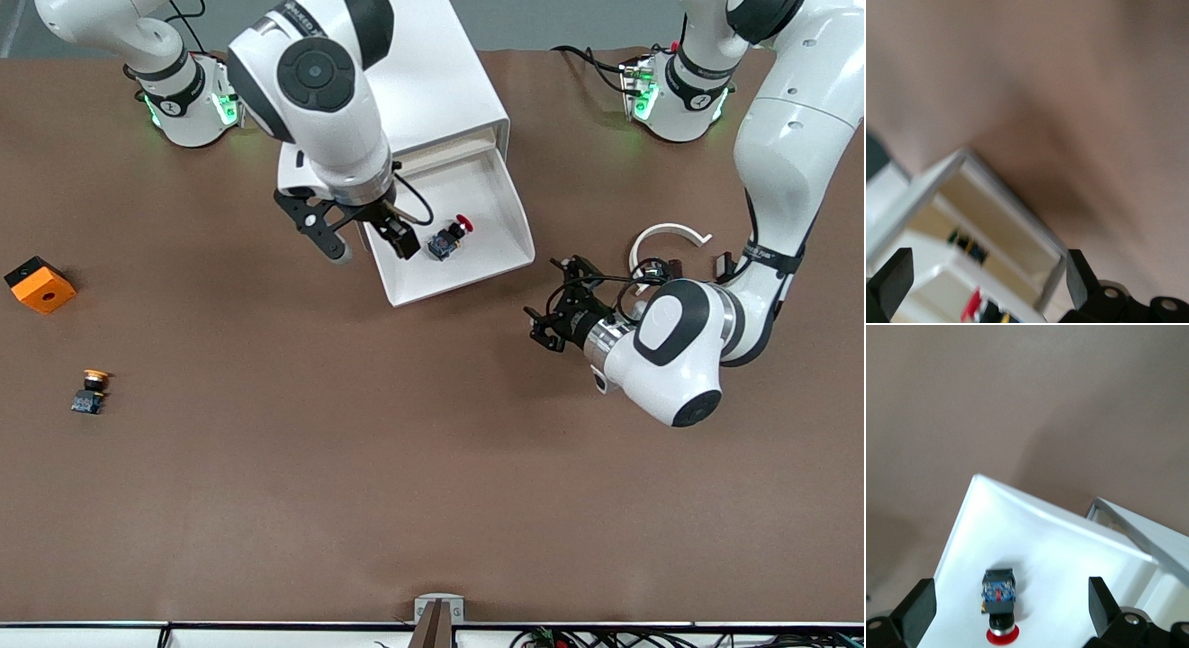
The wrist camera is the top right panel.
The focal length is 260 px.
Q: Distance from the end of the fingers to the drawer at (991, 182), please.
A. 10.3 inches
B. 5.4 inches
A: A
